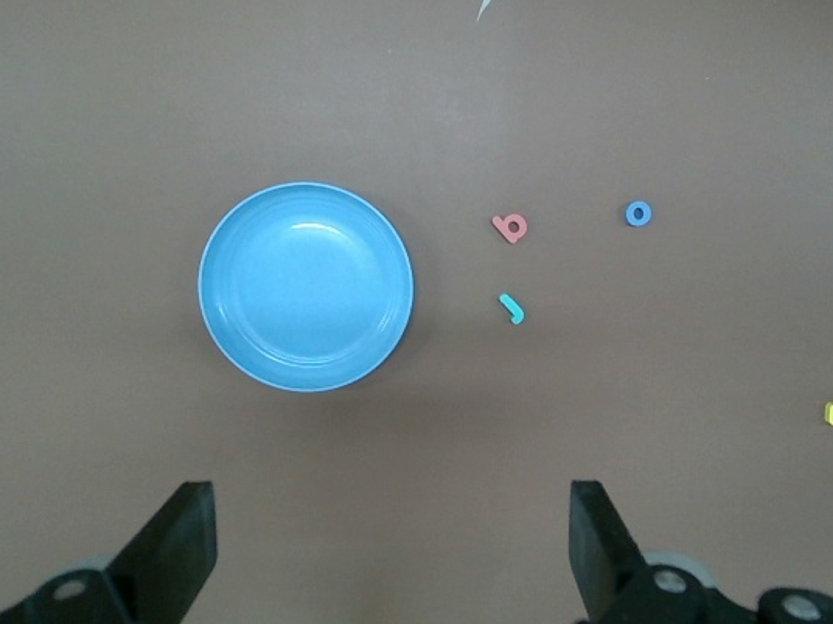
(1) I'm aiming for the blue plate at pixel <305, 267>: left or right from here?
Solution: Left.
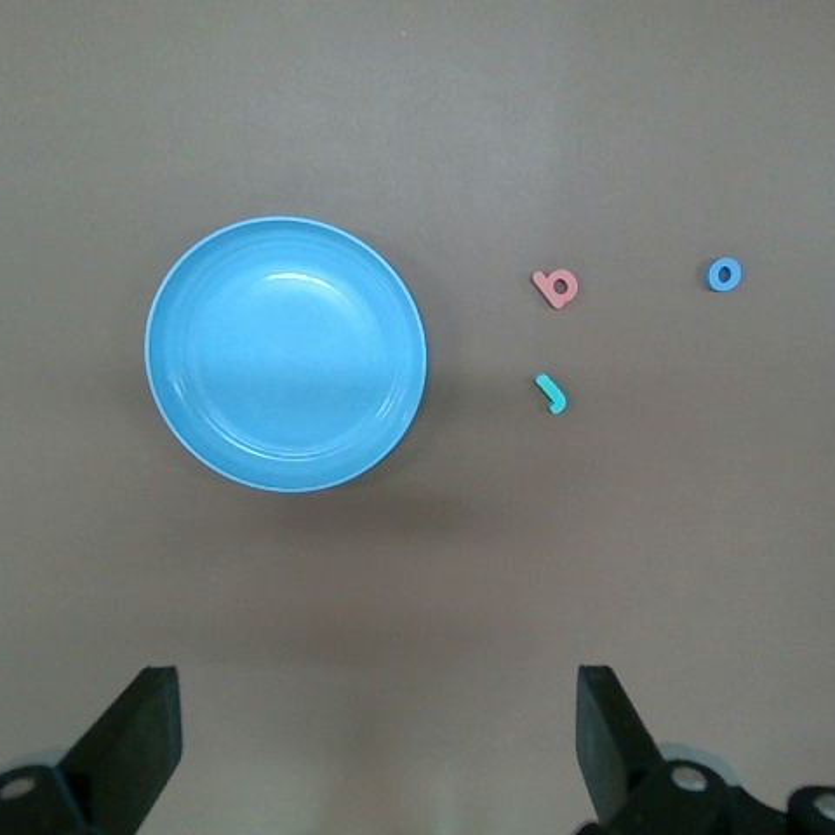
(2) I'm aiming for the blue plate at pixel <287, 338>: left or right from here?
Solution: Left.
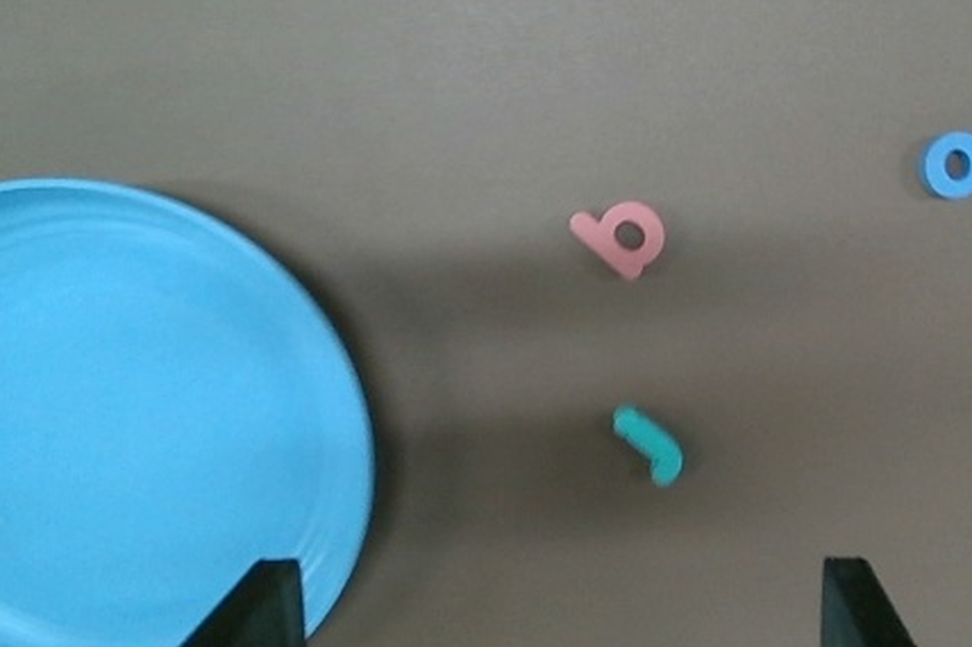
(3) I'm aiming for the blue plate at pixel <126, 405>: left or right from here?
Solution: Left.
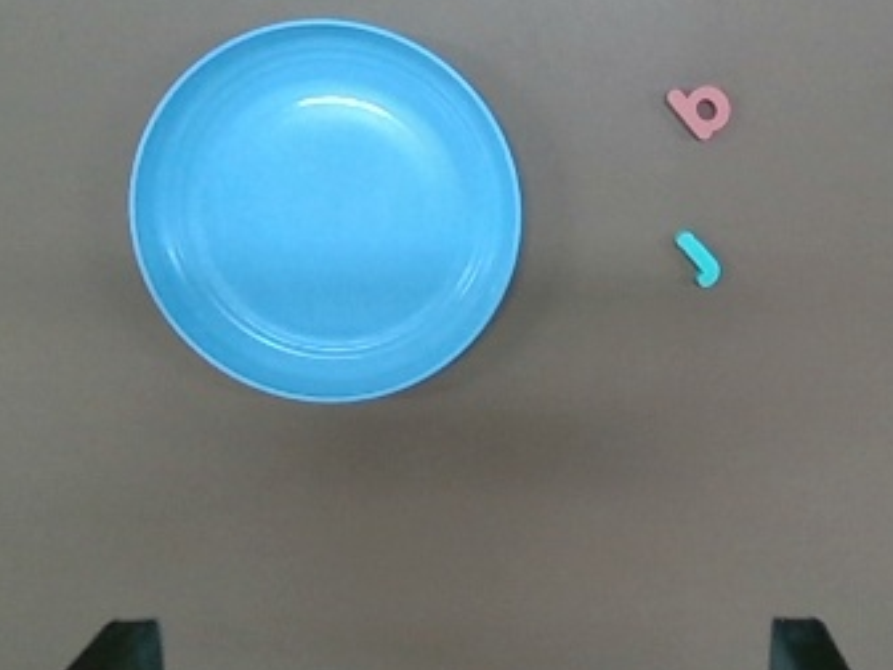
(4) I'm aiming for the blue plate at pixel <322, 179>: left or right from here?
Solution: Left.
